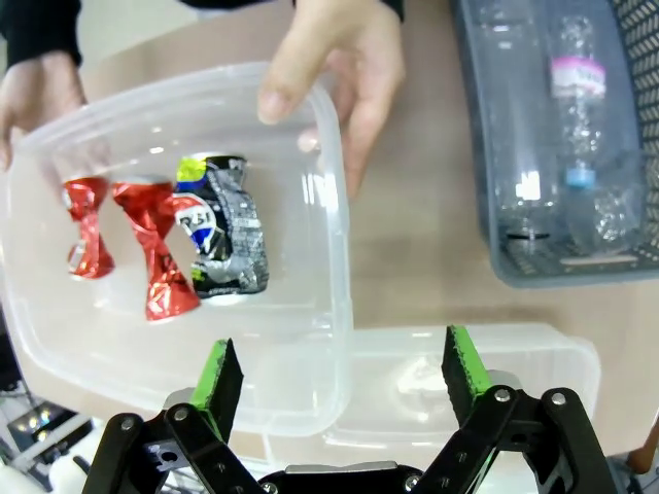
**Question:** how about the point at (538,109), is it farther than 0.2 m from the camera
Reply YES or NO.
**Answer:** YES

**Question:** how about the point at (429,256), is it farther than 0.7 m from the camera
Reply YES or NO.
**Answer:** NO

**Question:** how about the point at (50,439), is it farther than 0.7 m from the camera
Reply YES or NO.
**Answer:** YES

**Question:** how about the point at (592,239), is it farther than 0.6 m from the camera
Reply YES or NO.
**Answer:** NO

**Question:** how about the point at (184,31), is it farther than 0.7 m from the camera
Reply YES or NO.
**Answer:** NO

